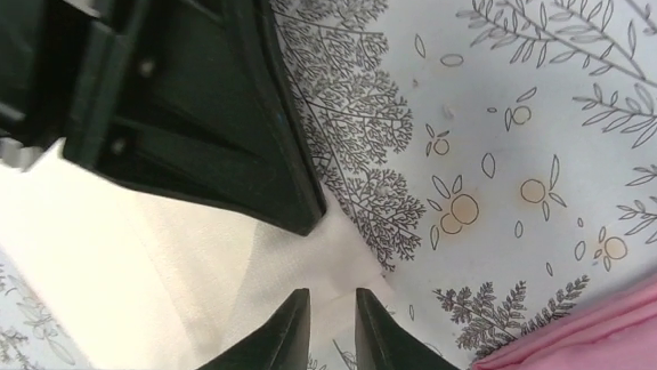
<question>Is the cloth at 643,332 less than 6 inches away from the gripper tips or not?
[A] Yes
[B] No</question>
<answer>[A] Yes</answer>
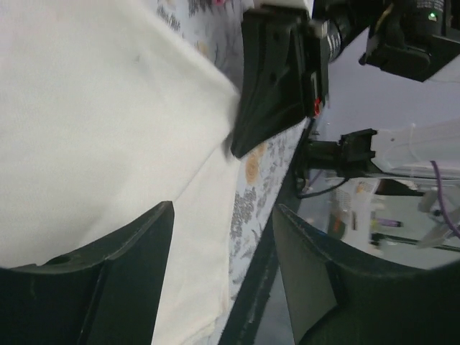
<question>Is the cloth at 117,118 less than 4.4 inches away from the gripper tips or not?
[A] Yes
[B] No</question>
<answer>[A] Yes</answer>
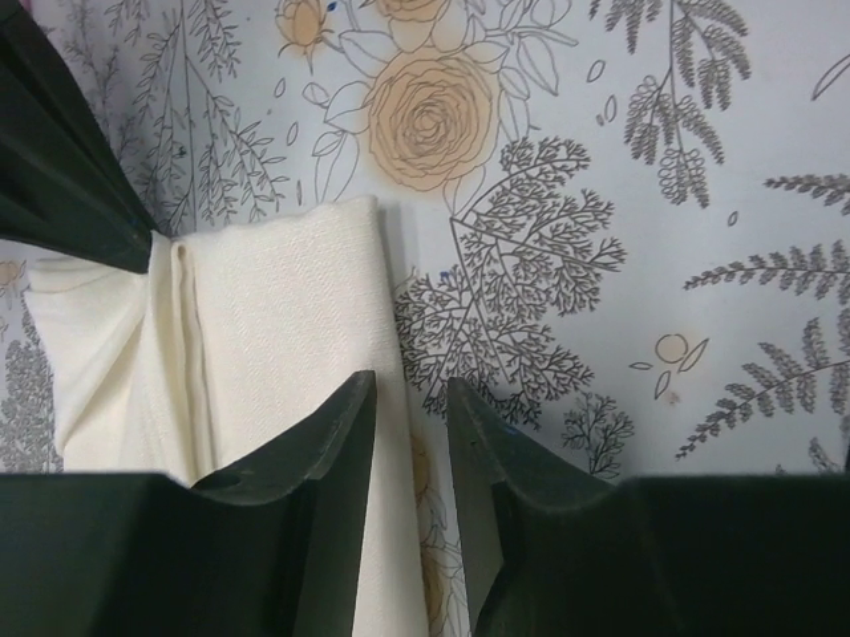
<question>Is the cloth at 187,361 less than 7 inches away from the gripper tips or not?
[A] No
[B] Yes</question>
<answer>[B] Yes</answer>
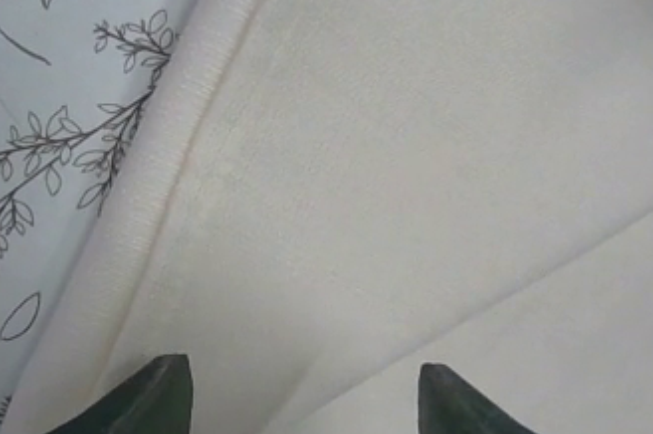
<question>Is the cloth at 504,118 less than 7 inches away from the gripper tips or not?
[A] No
[B] Yes</question>
<answer>[B] Yes</answer>
